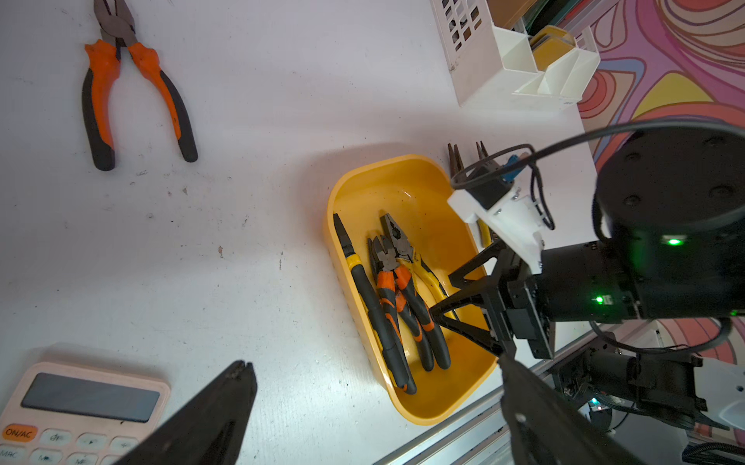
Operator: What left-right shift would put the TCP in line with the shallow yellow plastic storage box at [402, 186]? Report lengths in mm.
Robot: The side offset from the fingertips to the shallow yellow plastic storage box at [402, 186] works out to 39 mm right.
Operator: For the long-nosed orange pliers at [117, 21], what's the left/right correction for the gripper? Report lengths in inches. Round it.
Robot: The lateral move that lines the hand up with the long-nosed orange pliers at [117, 21] is 9 in left.
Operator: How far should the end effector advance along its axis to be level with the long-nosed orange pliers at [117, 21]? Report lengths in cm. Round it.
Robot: Along where the gripper points, the separation between its tips and the long-nosed orange pliers at [117, 21] is 23 cm.
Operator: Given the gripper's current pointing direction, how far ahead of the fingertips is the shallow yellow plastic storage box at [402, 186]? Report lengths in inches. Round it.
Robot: In the gripper's forward direction, the gap from the tips to the shallow yellow plastic storage box at [402, 186] measures 11 in.
